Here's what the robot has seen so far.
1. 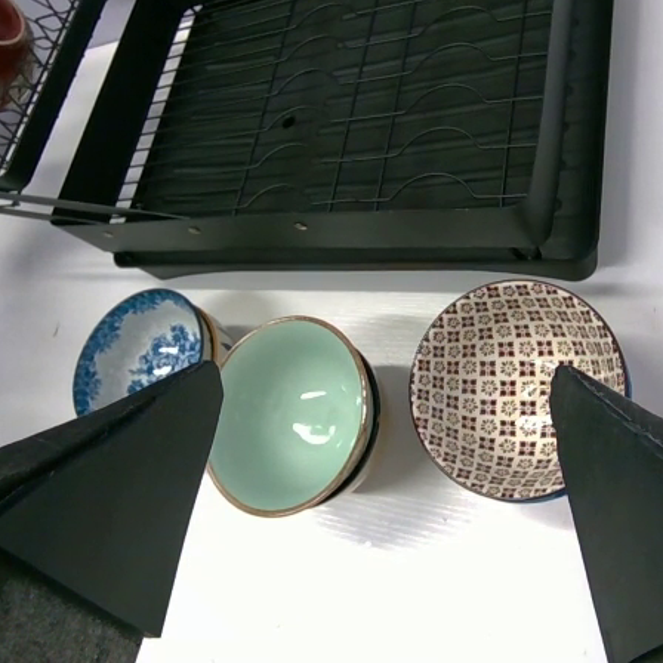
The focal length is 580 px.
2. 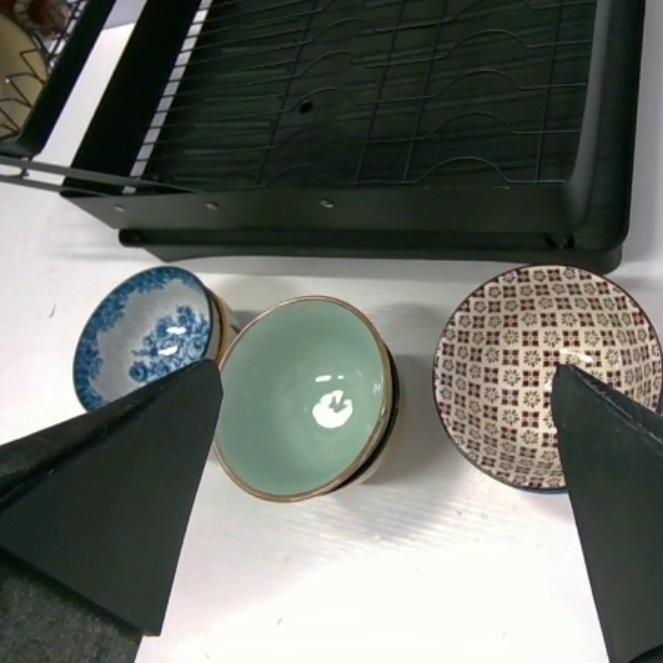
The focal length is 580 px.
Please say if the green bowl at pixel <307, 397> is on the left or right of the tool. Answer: Left
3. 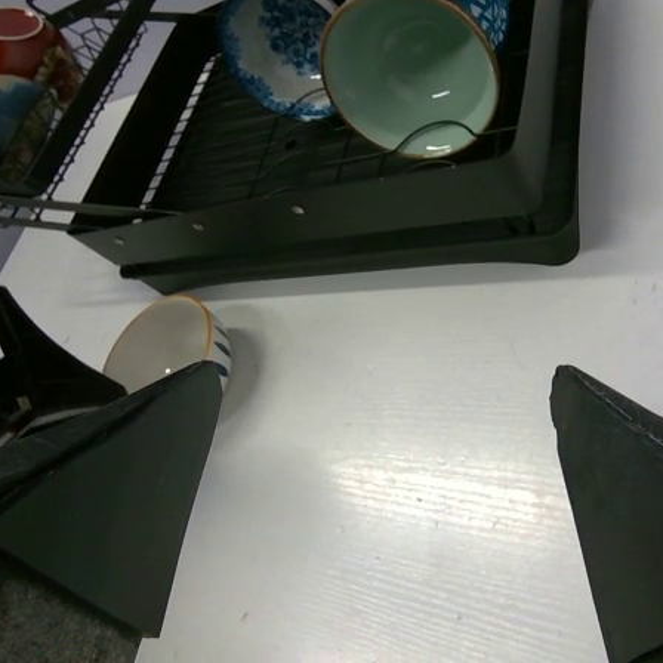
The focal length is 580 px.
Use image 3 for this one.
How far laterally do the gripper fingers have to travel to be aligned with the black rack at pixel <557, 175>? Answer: Right: 9.9 cm
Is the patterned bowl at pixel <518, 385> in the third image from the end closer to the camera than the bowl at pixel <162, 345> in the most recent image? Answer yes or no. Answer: Yes
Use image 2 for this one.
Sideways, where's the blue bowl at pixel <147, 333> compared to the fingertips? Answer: Left: 19.9 cm
